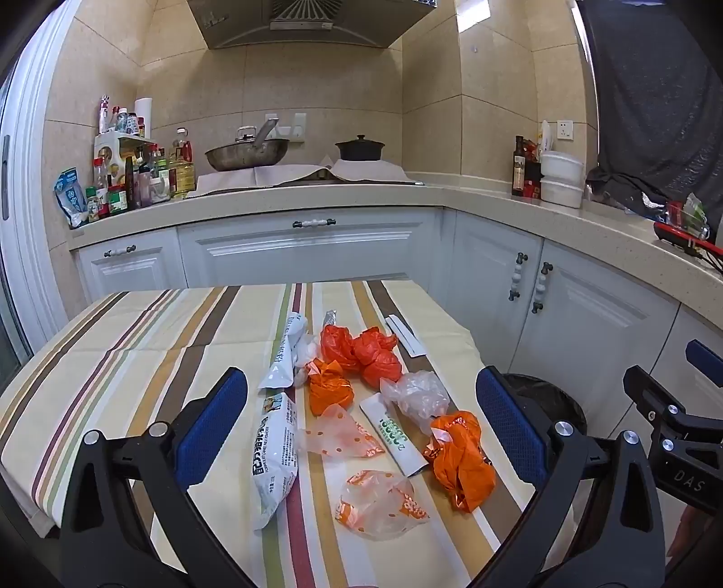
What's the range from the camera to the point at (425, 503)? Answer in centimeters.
16.1

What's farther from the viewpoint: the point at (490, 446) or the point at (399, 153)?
point at (399, 153)

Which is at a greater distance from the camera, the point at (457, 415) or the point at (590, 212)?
point at (590, 212)

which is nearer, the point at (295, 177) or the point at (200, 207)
point at (200, 207)

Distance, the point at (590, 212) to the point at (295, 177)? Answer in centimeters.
104.5

